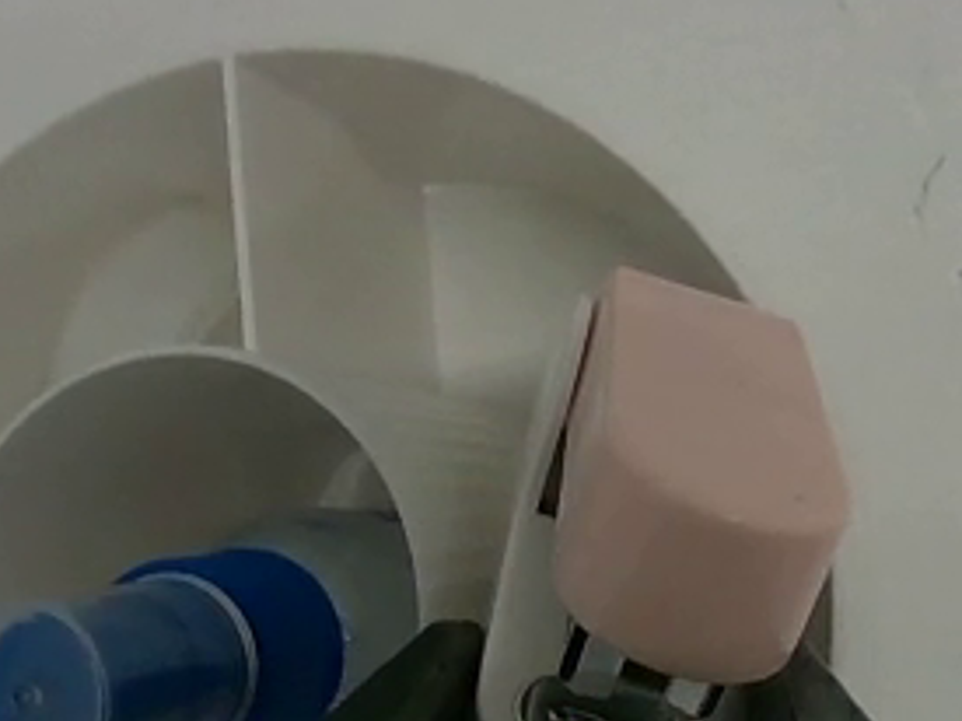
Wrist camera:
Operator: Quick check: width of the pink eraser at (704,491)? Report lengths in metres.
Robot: ~0.024 metres
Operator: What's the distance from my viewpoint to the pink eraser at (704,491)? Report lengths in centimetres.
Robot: ~11.0 centimetres
